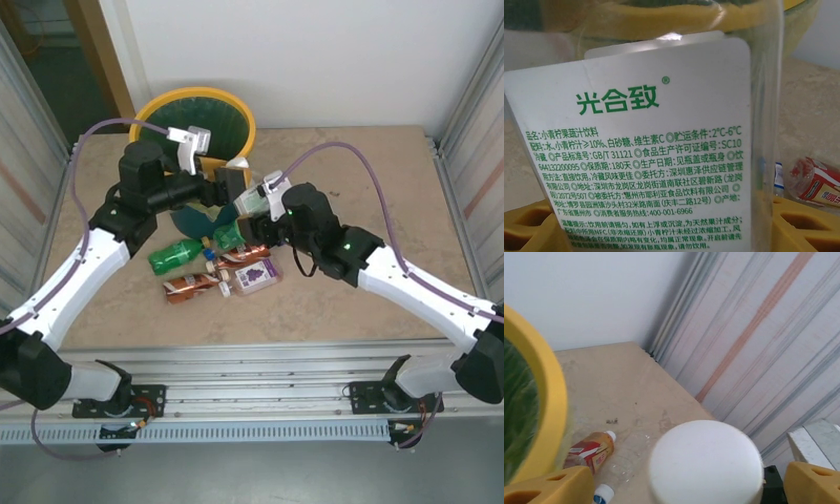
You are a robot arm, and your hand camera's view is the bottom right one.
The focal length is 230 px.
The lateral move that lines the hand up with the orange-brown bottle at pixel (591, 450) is 16.6 centimeters to the left.
